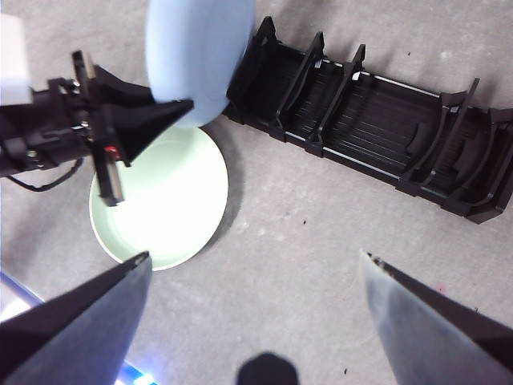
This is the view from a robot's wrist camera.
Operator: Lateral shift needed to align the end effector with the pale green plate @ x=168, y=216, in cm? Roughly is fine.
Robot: Left: 12 cm
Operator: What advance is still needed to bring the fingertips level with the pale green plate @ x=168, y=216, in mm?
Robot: Around 319 mm
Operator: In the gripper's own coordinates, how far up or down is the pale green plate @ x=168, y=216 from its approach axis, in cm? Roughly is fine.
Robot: Down: 13 cm
